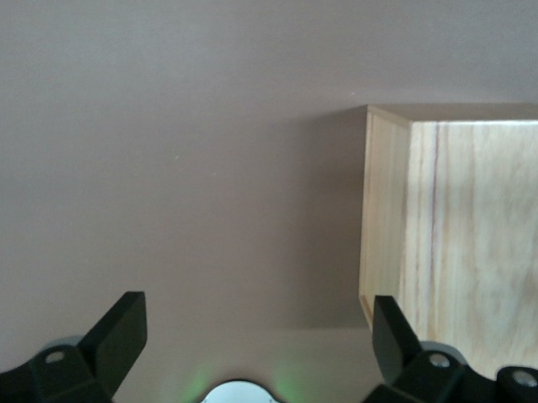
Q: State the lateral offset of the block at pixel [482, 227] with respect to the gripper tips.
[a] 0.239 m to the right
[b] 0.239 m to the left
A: a
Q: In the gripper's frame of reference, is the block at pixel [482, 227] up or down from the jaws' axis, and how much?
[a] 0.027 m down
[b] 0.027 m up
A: a
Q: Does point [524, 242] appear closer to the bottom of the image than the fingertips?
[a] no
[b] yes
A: a
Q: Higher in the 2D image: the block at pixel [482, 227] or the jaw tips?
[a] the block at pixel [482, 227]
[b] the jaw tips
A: a
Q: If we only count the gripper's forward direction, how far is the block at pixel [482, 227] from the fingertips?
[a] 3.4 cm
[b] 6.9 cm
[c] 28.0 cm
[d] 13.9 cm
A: c
